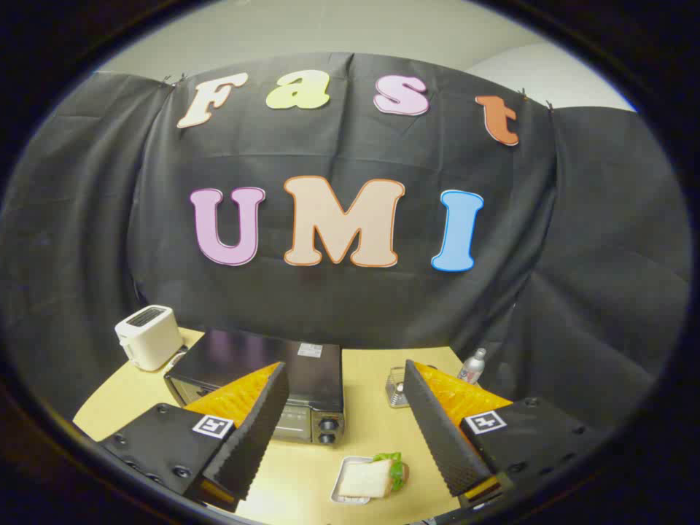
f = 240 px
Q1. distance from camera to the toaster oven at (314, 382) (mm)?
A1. 377

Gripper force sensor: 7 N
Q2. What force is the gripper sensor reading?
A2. 7 N

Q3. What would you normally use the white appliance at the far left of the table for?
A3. It looks like a toaster, which is used for toasting slices of bread.

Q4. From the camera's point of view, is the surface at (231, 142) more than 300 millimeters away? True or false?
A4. true

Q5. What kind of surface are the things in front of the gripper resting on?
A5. They are on a light, wood-coloured table.

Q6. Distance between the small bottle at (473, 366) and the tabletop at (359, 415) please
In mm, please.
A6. 320

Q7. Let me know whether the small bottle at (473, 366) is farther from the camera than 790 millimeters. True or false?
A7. false

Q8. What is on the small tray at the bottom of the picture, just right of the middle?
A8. A sandwich with green lettuce

